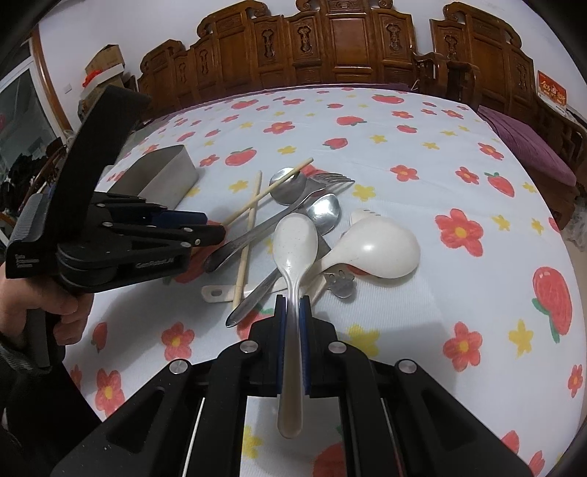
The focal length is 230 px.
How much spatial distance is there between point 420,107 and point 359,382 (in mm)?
540

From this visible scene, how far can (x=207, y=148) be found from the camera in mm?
372

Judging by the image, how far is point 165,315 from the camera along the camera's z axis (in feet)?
0.563

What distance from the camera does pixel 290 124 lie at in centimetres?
36.5

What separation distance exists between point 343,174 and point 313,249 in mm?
138

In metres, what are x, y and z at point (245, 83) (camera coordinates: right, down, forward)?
(-0.286, -1.007, 1.103)

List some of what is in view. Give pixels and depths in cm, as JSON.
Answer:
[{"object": "white spoon", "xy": [295, 241], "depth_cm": 14.5}, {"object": "white rice paddle", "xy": [371, 250], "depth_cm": 14.3}]

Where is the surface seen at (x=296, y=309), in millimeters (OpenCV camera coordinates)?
(3, 33, 118)

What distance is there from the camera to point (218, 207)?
24.8 cm

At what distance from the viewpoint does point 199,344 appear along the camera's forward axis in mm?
152

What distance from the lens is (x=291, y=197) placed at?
0.725ft

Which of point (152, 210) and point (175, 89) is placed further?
point (175, 89)

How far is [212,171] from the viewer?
1.001 feet

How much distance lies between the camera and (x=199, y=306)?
6.77 inches

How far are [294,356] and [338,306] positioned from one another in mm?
62

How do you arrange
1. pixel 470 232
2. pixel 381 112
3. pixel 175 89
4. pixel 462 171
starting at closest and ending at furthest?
pixel 470 232, pixel 462 171, pixel 381 112, pixel 175 89

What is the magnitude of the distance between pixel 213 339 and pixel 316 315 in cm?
7.8

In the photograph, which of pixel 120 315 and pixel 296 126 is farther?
pixel 296 126
